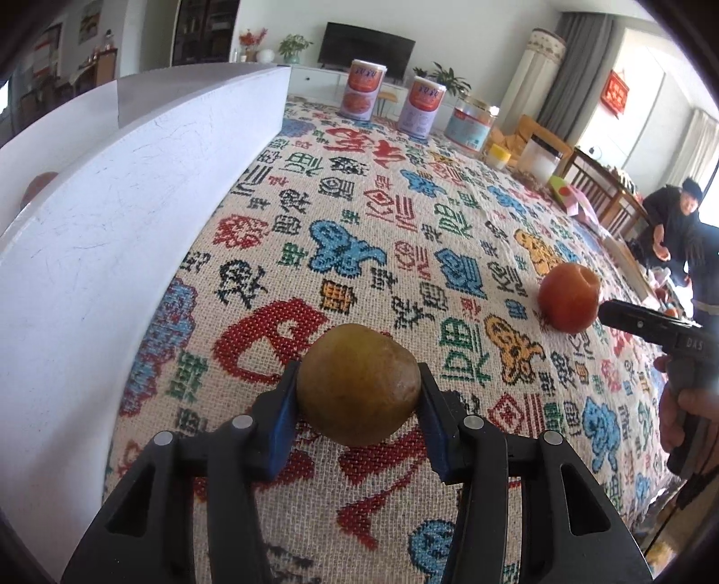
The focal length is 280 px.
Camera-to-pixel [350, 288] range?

7.0 inches

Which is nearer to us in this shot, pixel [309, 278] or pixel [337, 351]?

pixel [337, 351]

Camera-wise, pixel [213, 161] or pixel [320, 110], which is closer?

pixel [213, 161]

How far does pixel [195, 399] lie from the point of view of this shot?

4.3 inches

